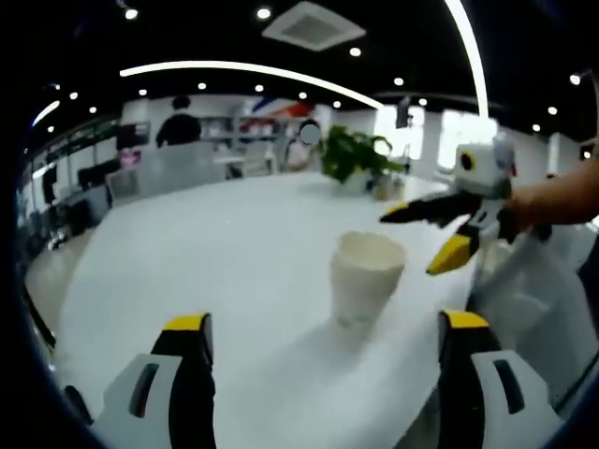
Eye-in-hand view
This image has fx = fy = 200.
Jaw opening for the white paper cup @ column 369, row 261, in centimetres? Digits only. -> 6.4
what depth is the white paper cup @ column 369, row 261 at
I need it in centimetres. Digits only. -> 19.7
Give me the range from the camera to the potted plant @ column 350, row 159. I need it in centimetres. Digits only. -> 76.1
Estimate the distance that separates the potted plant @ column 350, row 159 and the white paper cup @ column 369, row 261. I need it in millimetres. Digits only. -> 650
